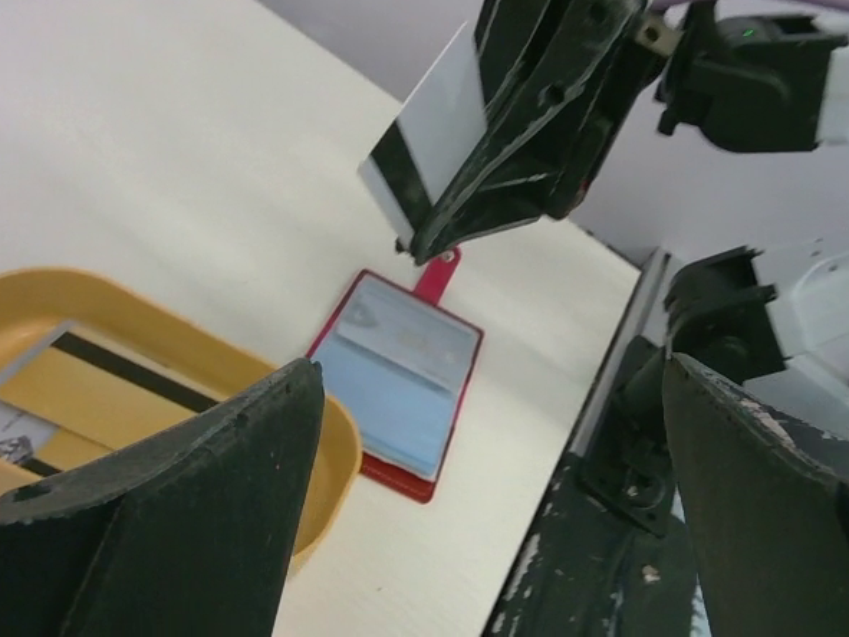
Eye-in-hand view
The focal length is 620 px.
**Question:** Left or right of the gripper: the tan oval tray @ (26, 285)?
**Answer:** Pretty sure it's left.

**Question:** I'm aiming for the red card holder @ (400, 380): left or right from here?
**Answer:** Left, as far as I can tell.

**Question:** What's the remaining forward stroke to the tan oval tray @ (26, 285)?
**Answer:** The tan oval tray @ (26, 285): 10.9 centimeters.

